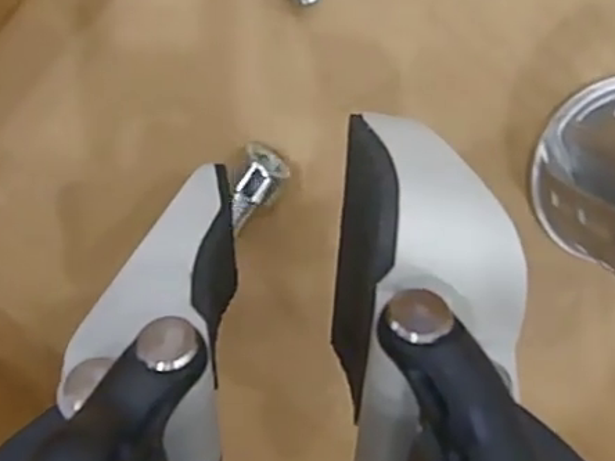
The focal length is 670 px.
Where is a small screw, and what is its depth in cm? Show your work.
Pixel: (256, 186)
Opposite edges: (247, 222), (272, 150)
Size in the image = √((272 − 247)² + (222 − 150)²) = 76 px
Actual size ≈ 1.8 cm
Depth = focal length × actual size ÷ size in the image = 670 × 1.8 ÷ 76 = 15.9 cm
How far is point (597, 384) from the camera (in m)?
0.176
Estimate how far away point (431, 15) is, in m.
0.152
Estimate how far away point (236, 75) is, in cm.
15.2
